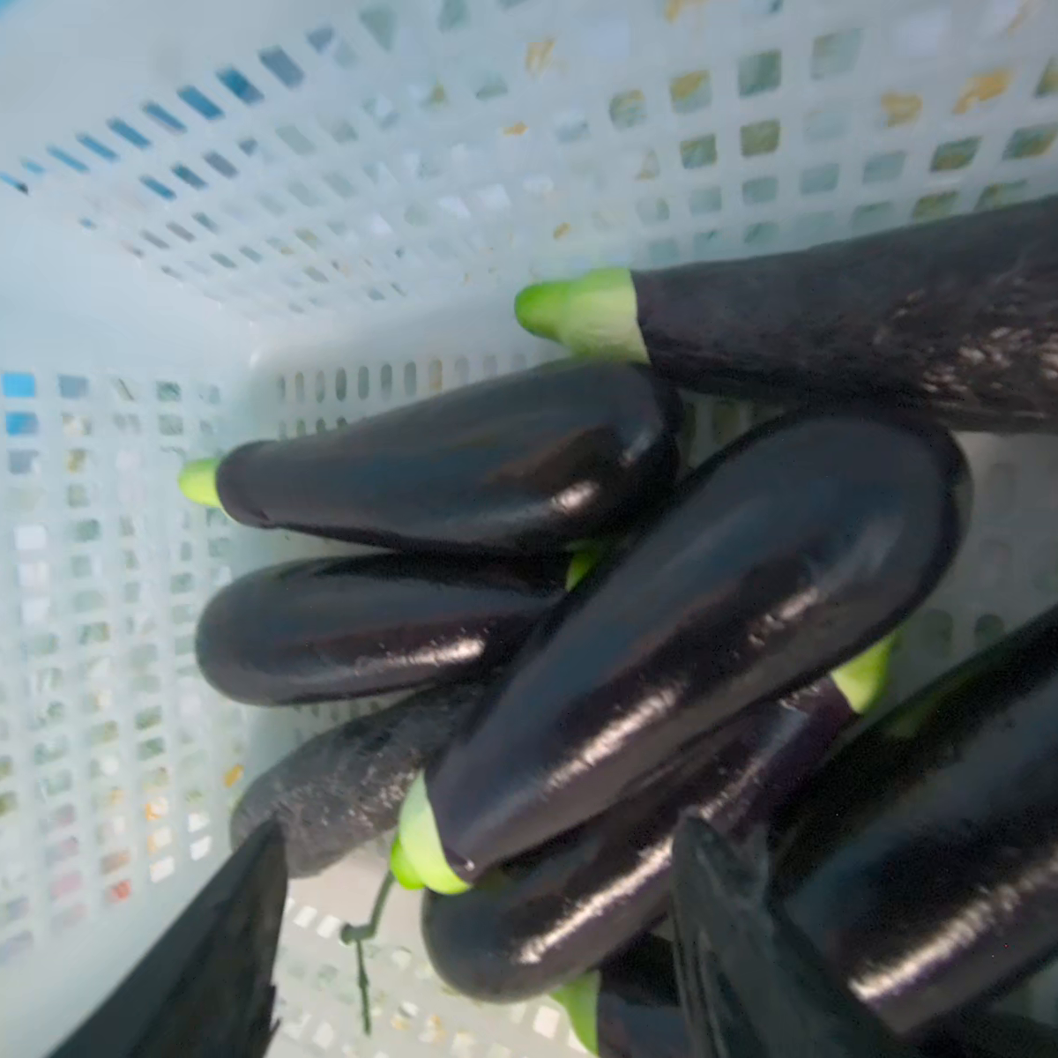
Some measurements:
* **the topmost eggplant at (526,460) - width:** 3.8 cm
